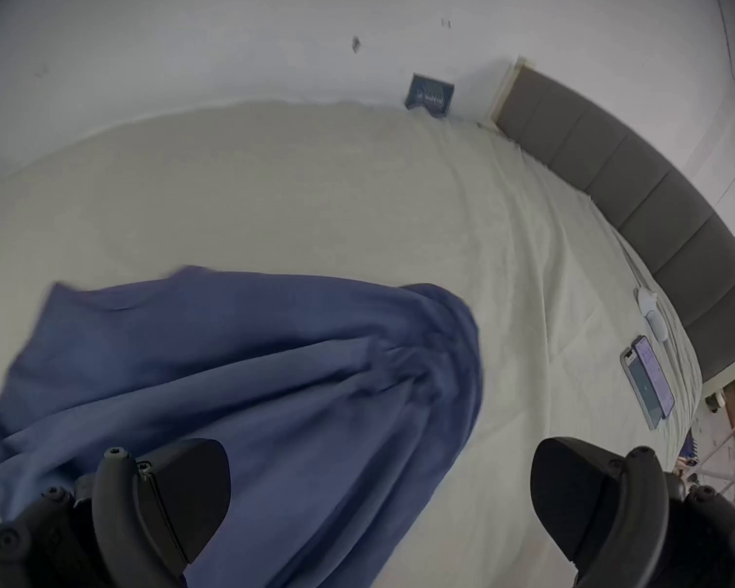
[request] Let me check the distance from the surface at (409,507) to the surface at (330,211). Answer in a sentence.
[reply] Measured point to point, the surface at (409,507) and the surface at (330,211) are 308 mm apart.
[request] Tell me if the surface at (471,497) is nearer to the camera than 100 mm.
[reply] No.
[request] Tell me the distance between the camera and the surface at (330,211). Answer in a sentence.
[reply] Seen from the camera, the surface at (330,211) lies at a depth of 320 mm.
